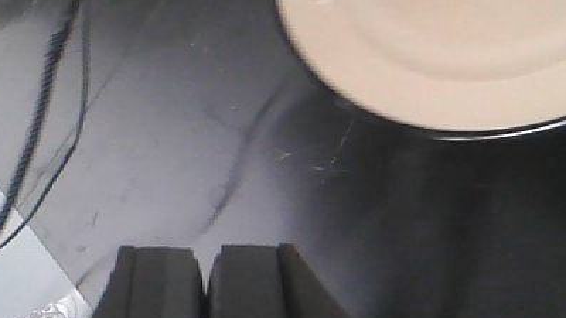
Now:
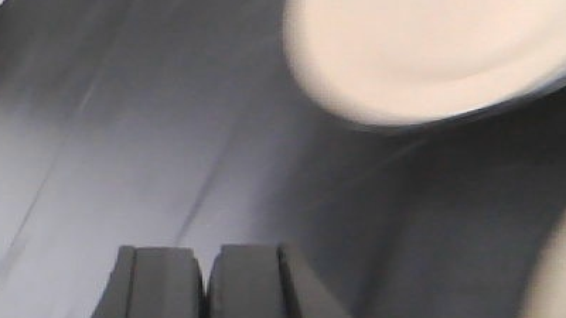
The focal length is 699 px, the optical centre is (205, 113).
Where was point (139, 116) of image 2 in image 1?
[211, 40]
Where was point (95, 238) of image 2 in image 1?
[149, 157]
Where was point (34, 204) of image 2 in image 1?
[87, 112]
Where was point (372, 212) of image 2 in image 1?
[464, 182]
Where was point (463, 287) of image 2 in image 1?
[560, 278]
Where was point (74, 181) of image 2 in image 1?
[132, 96]
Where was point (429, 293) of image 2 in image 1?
[518, 277]
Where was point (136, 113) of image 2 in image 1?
[209, 37]
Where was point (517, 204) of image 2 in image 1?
out of view
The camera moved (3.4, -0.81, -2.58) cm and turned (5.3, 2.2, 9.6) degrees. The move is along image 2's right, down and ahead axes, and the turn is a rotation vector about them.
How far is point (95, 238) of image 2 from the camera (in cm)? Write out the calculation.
Match in image 1: (149, 157)
Lens distortion: small
With the camera's turn undone = (149, 157) rotated by (-5.3, -2.2, -9.6) degrees = (135, 234)
Shift in x = 135 − 95 = 40 px
Pixels from centre = 135 − 205 = -70 px
Depth = (focal length × move right − pixels from centre × move ahead) / shift = (699 × 3.4 − (-70) × (-2.58)) / 40 = (2376.6 − 180.6) / 40 = 2196 / 40 = 54.9 cm
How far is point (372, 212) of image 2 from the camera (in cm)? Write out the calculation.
Match in image 1: (464, 182)
Lens distortion: small
With the camera's turn undone = (464, 182) rotated by (-5.3, -2.2, -9.6) degrees = (450, 204)
Shift in x = 450 − 372 = 78 px
Pixels from centre = 450 − 205 = 245 px
Depth = (focal length × move right − pixels from centre × move ahead) / shift = (699 × 3.4 − 245 × (-2.58)) / 78 = (2376.6 − (-632.1)) / 78 = 3008.7 / 78 = 38.6 cm
